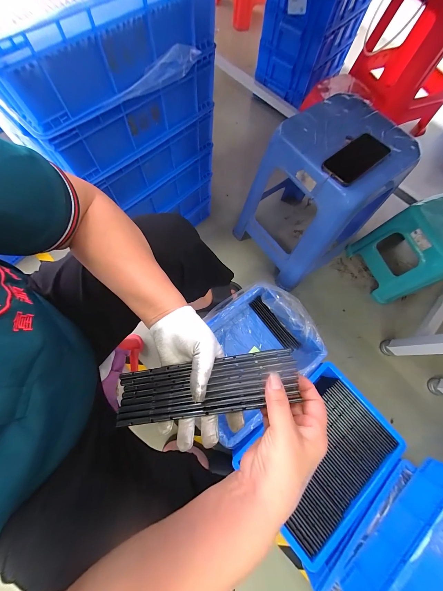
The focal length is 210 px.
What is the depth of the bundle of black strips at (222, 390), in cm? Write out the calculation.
Opposite edges: (121, 399), (297, 375)
True size ≈ 21.9 cm
Size in pixels = sqrt((297 - 121)^2 + (399 - 375)^2) = 178 px
Depth = focal length * true size / size in pixels = 210 * 21.9 / 178 = 25.8 cm
